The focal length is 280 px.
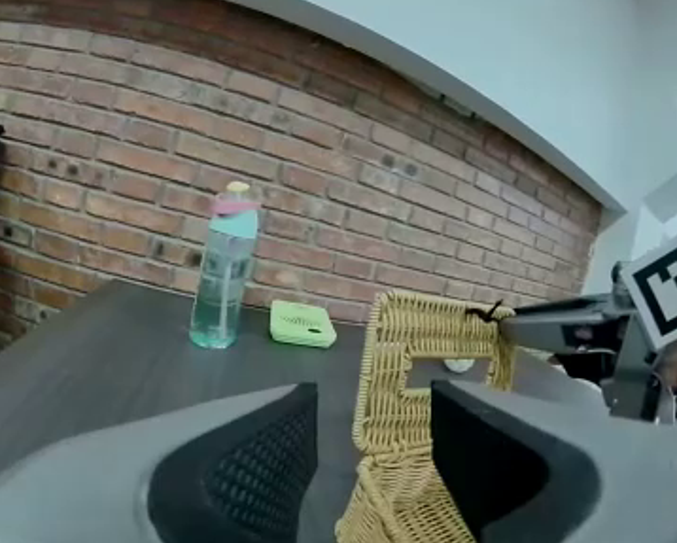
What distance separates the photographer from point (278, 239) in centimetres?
68.5

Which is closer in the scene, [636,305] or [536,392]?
[636,305]

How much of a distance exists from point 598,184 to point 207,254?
125.8 centimetres

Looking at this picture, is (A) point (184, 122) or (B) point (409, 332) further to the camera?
(A) point (184, 122)

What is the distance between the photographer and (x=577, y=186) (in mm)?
925

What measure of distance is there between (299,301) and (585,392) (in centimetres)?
80.6

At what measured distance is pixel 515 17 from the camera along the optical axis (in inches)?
21.42

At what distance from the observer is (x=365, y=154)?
688 millimetres

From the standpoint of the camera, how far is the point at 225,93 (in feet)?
1.89

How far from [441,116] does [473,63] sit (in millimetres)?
179

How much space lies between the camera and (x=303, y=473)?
11.3 centimetres

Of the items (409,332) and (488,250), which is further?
(488,250)

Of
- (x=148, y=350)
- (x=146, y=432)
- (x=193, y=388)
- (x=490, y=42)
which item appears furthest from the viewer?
(x=490, y=42)

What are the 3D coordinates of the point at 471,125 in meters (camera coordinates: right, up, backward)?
(0.399, 0.447, -0.740)

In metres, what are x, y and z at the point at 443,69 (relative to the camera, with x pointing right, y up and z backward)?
(0.234, 0.478, -0.543)

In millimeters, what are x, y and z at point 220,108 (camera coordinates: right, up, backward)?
(-281, 363, -583)

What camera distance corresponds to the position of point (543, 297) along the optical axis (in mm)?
989

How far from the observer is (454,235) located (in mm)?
809

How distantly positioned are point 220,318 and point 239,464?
0.43 meters

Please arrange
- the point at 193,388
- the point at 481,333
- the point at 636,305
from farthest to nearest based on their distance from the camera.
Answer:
the point at 193,388
the point at 481,333
the point at 636,305

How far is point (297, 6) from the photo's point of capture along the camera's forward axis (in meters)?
0.47

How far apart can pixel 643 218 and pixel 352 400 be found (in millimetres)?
1478

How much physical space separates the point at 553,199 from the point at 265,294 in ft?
3.53
